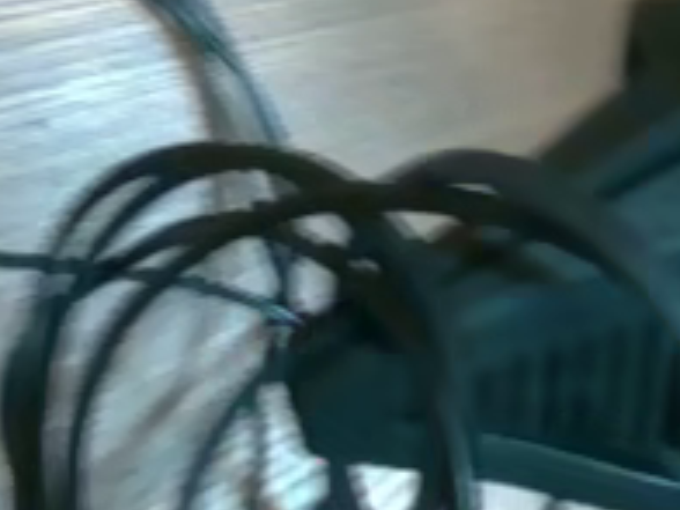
Between the spot at (494, 220) and the spot at (150, 126), which is nearer the lens? The spot at (494, 220).
So how far away from us is the spot at (223, 386) in this picture? Round it. Don't use digits. Thirty-two centimetres.
Who's closer to the camera, the spot at (178, 85) or the spot at (577, 85)? The spot at (178, 85).
Is the spot at (282, 109) set back farther from the camera than the spot at (126, 390)? Reply YES or NO. YES.
